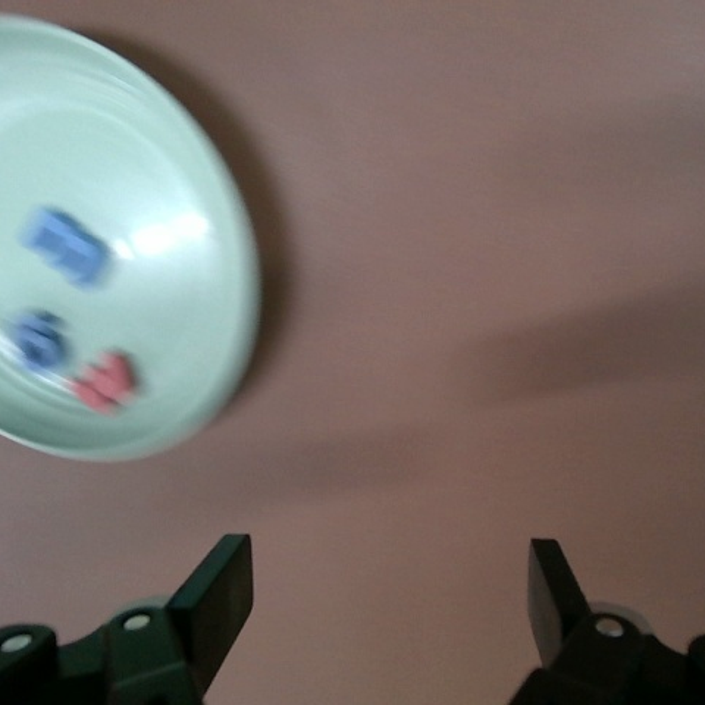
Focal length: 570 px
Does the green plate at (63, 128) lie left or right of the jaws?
left

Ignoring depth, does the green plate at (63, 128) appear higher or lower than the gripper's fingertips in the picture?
higher

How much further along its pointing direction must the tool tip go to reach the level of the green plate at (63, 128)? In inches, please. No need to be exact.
4 in

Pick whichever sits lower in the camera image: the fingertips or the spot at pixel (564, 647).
the spot at pixel (564, 647)

